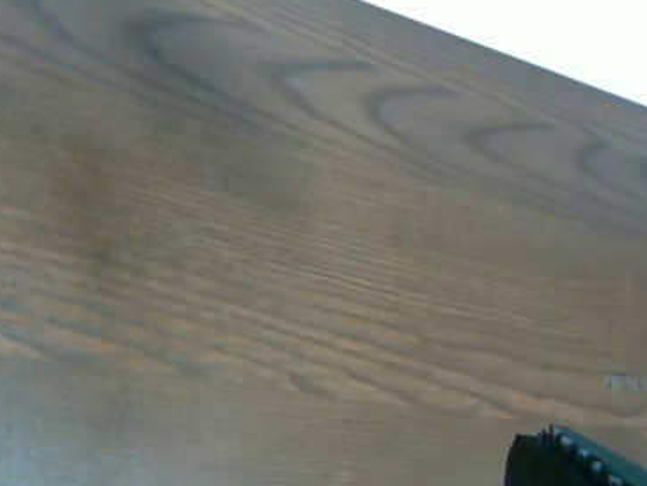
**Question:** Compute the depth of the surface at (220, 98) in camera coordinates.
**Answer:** Looking through the camera, the surface at (220, 98) is about 17.5 inches away.

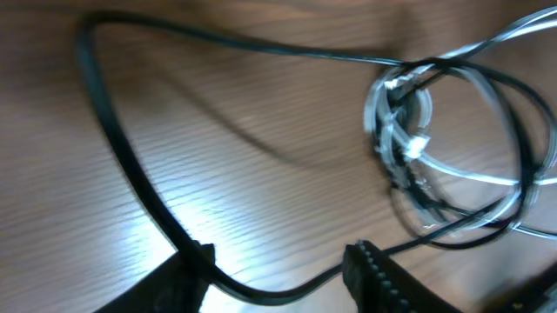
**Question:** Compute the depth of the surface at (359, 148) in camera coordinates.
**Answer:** Looking through the camera, the surface at (359, 148) is about 8.5 inches away.

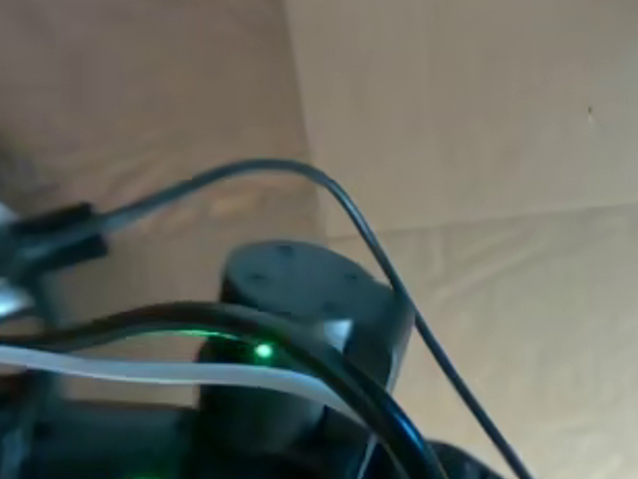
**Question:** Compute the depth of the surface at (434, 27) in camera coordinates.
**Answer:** Looking through the camera, the surface at (434, 27) is about 32.5 inches away.

